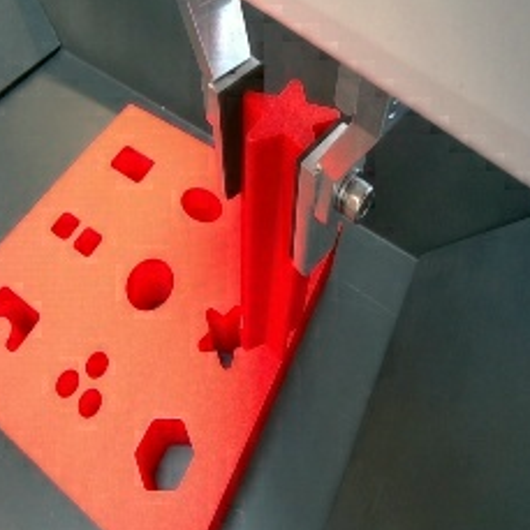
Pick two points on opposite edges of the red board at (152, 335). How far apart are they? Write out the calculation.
Real size ≈ 22.8 cm
Opposite edges: (31, 214), (254, 436)
Apparent size = sqrt((254 - 31)^2 + (436 - 214)^2) = 315 px
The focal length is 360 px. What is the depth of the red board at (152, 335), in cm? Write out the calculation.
Distance from the camera = focal length * real size / apparent size = 360 * 22.8 / 315 = 26.1 cm
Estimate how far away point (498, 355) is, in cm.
23.1
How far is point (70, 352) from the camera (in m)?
0.25
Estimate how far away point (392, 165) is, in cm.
31.8
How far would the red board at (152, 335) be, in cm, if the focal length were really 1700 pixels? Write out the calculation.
Distance from the camera = focal length * real size / apparent size = 1700 * 22.8 / 315 = 123.0 cm
